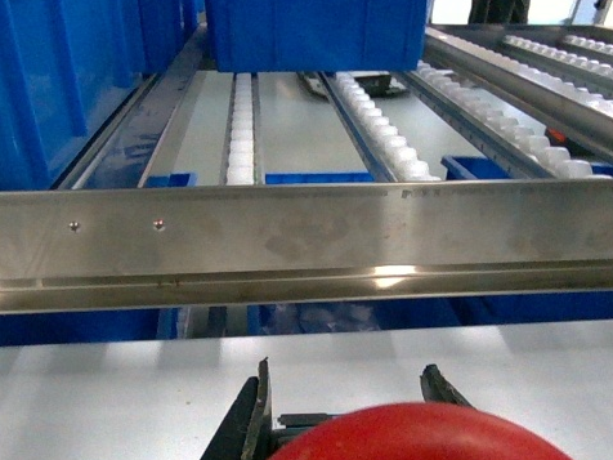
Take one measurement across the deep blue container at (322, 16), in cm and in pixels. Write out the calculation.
Physical size ≈ 31.7 cm
Edge pixels: (207, 16), (425, 16)
Size in the image = 425 - 207 = 218 px
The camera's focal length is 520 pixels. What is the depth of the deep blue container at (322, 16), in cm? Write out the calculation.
Distance = focal length × physical size / size in the image = 520 × 31.7 / 218 = 75.6 cm
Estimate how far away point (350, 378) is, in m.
0.447
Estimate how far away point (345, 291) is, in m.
0.400
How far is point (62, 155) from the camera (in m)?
0.408
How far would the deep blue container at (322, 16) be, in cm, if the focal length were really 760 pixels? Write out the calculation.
Distance = focal length × physical size / size in the image = 760 × 31.7 / 218 = 110.5 cm
